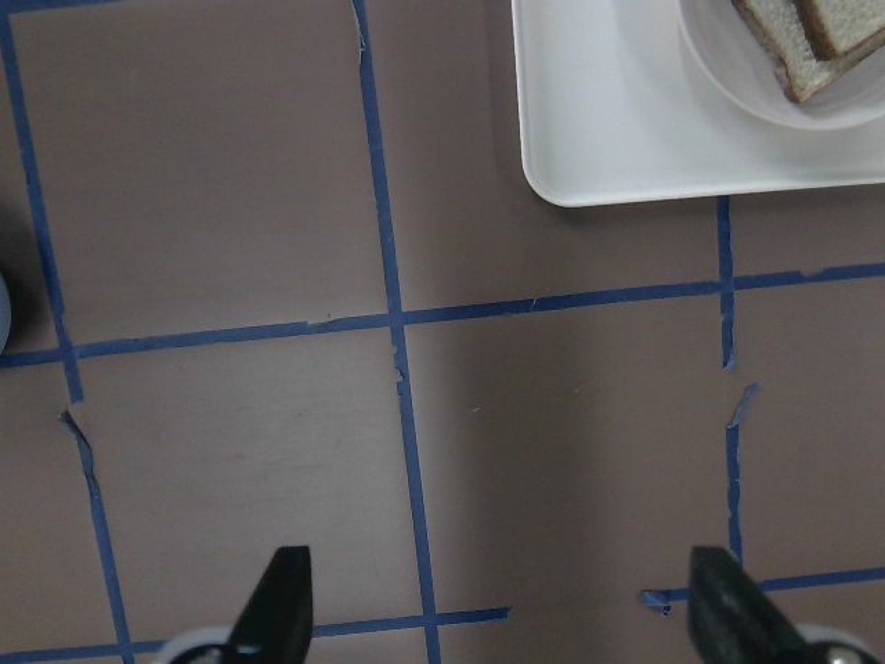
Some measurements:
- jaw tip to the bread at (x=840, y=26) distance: 16.8 inches
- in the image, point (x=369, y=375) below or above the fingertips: above
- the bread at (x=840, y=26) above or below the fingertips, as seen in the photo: above
